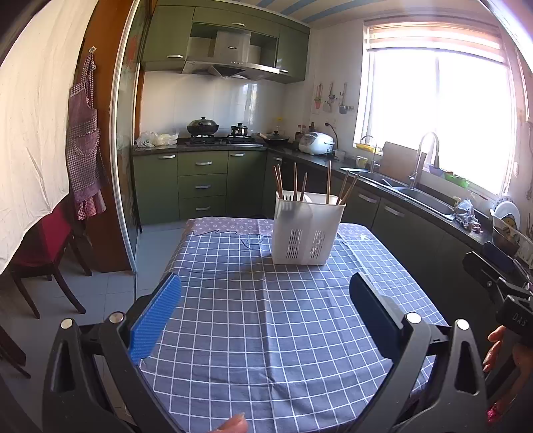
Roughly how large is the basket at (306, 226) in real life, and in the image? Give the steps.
Real size ≈ 16.7 cm
Edges: (304, 264), (311, 193)
Size in the image = sqrt((311 - 304)^2 + (264 - 193)^2) = 71 px
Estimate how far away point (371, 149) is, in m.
1.499
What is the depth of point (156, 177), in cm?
160.7
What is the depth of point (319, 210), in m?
0.407
